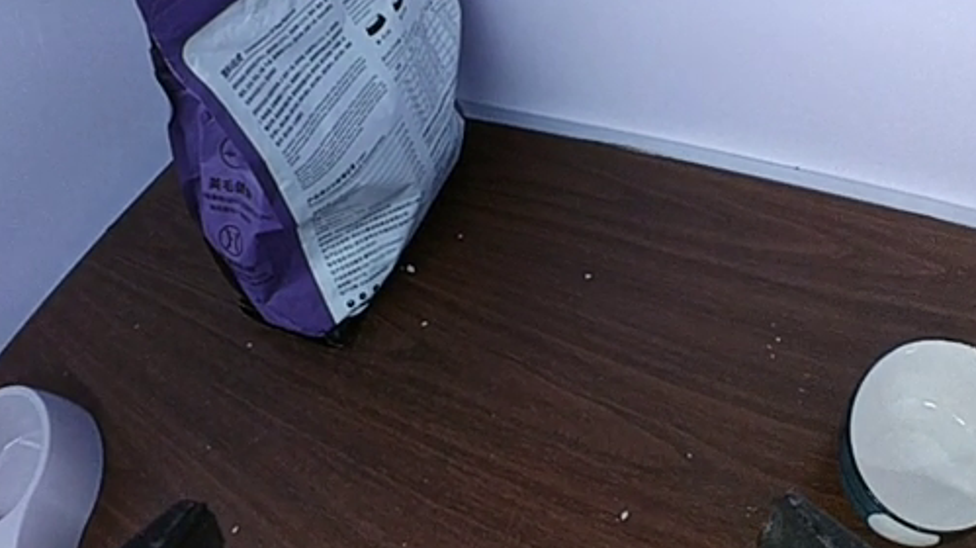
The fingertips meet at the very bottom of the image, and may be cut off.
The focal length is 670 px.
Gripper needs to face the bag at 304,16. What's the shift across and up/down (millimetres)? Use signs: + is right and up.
(-103, 31)
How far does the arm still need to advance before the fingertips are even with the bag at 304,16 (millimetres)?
315
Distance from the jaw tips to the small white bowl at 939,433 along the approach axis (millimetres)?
156
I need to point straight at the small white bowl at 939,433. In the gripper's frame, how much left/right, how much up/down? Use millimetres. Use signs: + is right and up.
(263, -161)
